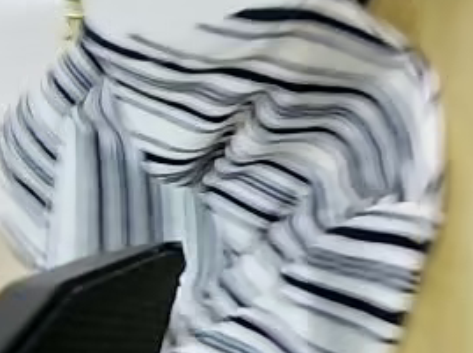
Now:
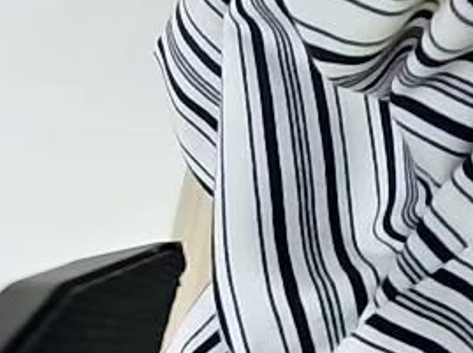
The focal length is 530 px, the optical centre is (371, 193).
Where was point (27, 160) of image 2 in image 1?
out of view
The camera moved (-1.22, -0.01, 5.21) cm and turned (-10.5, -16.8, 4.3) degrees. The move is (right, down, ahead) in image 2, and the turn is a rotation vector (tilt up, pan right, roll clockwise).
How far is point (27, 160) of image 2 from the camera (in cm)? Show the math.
Same point in image 1: out of view, so can't triangulate
Depth by eye ≈ 59.9 cm
